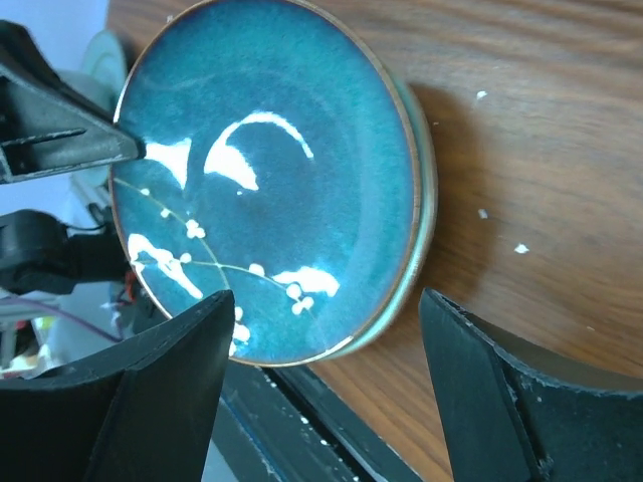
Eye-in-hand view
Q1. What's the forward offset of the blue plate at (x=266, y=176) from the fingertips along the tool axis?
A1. 11.3 centimetres.

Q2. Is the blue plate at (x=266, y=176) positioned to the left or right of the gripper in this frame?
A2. Left.

